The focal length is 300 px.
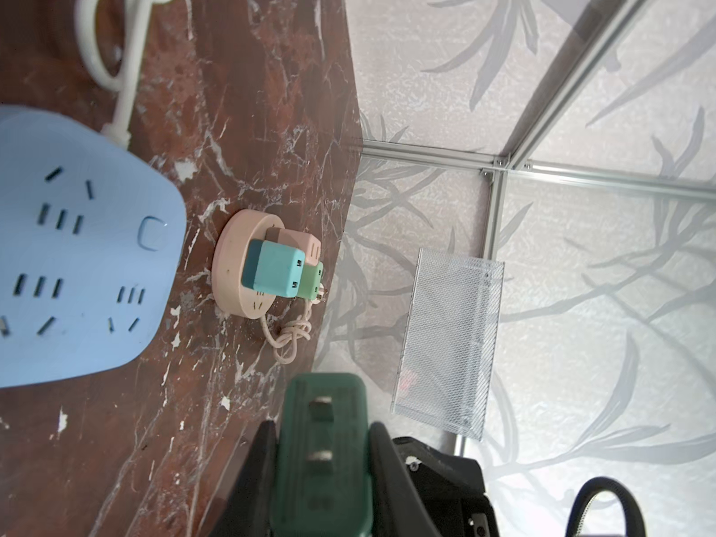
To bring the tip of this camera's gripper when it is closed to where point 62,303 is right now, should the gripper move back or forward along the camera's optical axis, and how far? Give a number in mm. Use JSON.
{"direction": "forward", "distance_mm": 19}

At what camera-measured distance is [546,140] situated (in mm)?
718

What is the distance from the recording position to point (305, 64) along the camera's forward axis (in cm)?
36.8

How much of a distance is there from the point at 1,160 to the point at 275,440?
0.121m

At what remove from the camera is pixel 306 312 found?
0.469 m

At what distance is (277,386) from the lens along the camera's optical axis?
1.627 ft

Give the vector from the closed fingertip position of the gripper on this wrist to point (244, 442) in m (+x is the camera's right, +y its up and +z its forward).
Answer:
(-0.147, -0.172, 0.307)

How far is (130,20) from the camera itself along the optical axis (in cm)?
13.6

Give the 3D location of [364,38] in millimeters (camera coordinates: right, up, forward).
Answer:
(9, 397, 558)

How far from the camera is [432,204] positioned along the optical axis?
2.720ft

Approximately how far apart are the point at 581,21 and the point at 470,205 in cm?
39.2

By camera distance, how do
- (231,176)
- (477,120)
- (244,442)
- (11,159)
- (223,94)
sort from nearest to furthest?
(11,159), (223,94), (231,176), (244,442), (477,120)

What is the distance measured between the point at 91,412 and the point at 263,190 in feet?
0.756

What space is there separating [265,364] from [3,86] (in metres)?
0.371

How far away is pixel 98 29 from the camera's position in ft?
0.435

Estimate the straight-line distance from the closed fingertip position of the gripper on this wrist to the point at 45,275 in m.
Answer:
0.121

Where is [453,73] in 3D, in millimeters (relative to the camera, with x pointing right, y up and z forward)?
(181, 355, 601)

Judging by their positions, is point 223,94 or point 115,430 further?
point 223,94

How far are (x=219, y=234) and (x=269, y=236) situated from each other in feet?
0.146

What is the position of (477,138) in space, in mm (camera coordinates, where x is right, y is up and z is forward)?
(287, 297, 764)

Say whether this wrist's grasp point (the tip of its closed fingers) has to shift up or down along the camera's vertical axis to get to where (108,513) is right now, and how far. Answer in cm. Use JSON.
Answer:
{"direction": "down", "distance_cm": 10.7}

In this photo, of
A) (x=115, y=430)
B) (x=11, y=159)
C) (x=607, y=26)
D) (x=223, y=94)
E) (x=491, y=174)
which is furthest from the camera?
(x=491, y=174)

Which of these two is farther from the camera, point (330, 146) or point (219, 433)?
point (330, 146)

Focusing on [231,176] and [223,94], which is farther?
[231,176]

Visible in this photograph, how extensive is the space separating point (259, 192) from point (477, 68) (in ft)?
1.647

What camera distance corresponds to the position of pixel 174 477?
26.0 cm

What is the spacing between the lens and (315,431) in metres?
0.086
